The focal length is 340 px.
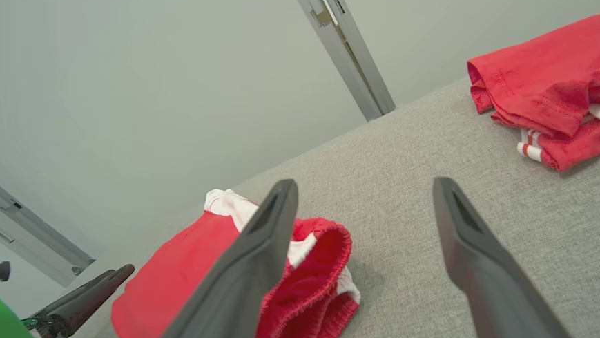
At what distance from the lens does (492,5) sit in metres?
0.588

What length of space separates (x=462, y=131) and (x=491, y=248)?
25.8 centimetres

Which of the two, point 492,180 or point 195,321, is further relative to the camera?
point 492,180

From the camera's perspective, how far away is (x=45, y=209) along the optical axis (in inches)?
41.35

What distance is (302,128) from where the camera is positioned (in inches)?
31.48

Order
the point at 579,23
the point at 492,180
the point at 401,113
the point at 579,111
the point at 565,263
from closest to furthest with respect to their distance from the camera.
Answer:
1. the point at 565,263
2. the point at 579,111
3. the point at 492,180
4. the point at 579,23
5. the point at 401,113

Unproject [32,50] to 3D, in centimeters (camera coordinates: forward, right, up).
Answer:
(78.7, -56.1, 25.0)

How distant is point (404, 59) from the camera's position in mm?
671

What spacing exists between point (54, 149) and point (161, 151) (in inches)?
10.73

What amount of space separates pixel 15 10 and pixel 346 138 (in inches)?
29.40

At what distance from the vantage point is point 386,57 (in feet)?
2.219

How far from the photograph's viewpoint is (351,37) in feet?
2.199

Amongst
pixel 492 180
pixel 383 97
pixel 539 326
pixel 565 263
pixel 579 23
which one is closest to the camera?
pixel 539 326

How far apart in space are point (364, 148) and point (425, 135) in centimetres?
7.8

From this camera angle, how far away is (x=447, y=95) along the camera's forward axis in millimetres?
393

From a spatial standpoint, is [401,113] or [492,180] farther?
[401,113]

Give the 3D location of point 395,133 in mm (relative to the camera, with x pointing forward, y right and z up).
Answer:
(382, 110, 41)

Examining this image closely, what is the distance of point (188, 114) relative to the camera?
0.822 meters

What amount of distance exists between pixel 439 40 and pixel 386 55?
0.357 ft

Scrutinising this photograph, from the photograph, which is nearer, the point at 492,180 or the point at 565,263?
the point at 565,263

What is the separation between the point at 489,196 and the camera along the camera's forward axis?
226mm

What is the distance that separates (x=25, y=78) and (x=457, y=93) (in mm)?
914

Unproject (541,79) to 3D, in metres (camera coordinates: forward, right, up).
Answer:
(0.261, 0.205, 0.076)
